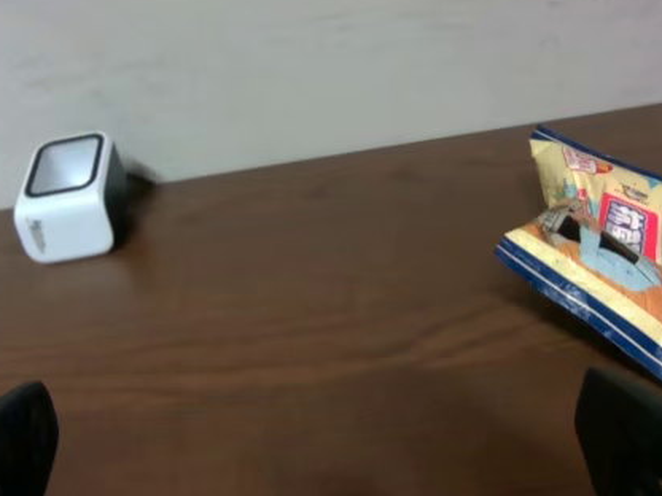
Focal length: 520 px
Operator: which is deeper pixel <600, 180> or pixel <83, 288>
Robot: Pixel <83, 288>
Operator: Of pixel <385, 139> and pixel <196, 431>, which is a longer way from the camera?
Robot: Pixel <385, 139>
Operator: Work out how far pixel <237, 369> is from the camera's viewpoint. (in inches)
Robot: 13.4 in
Operator: Please report the distance between the lens and pixel <494, 204>. (in inches)
Robot: 18.5 in
Operator: Pixel <199, 391> is how far from the camera? (in inches)
Robot: 12.9 in
Operator: Pixel <83, 288> from pixel <196, 431>, distance? (in inches)
Robot: 8.3 in
